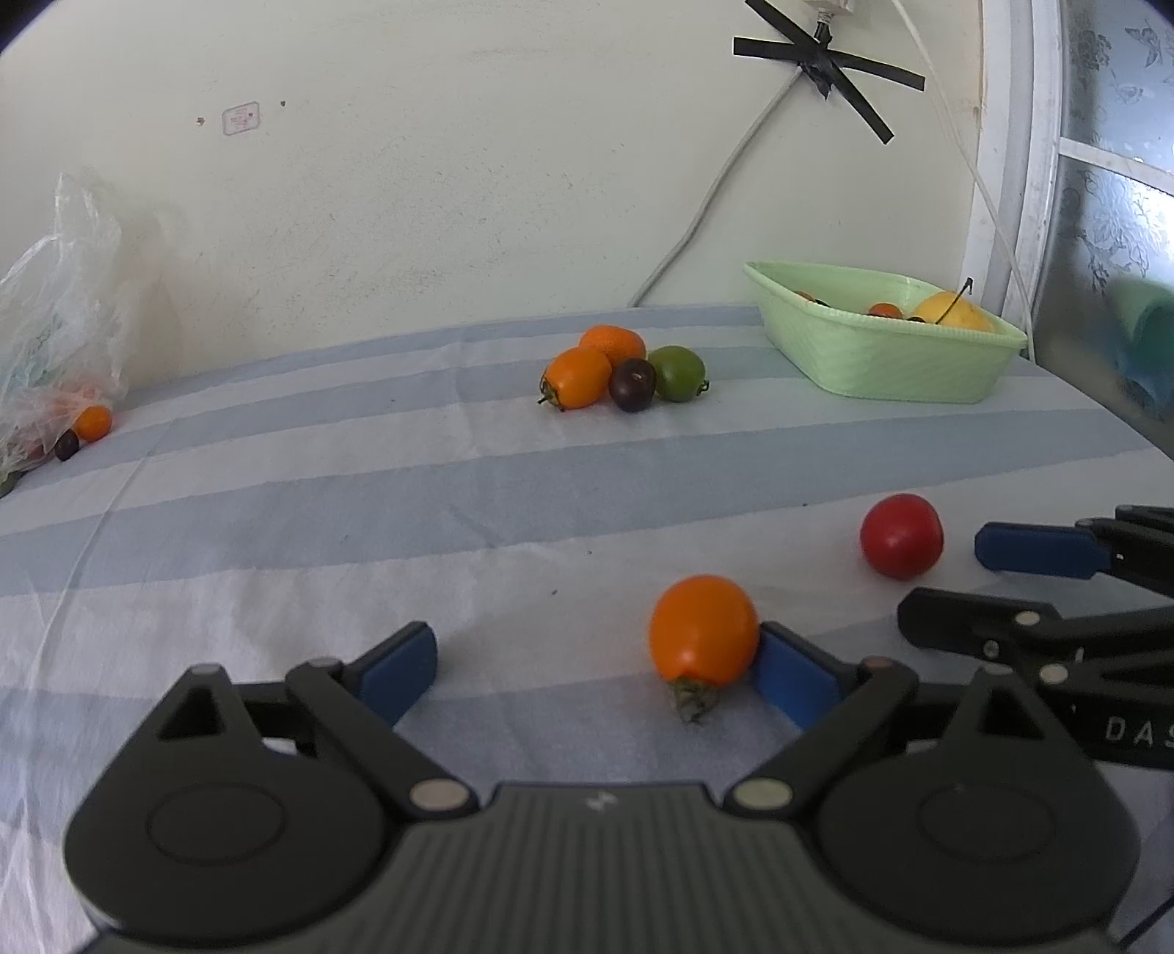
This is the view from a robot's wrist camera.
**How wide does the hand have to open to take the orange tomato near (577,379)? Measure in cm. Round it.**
3 centimetres

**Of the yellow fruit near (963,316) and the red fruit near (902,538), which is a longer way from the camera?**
The yellow fruit

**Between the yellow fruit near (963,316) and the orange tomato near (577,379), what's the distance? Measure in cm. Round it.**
24 centimetres

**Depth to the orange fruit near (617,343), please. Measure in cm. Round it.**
28 centimetres

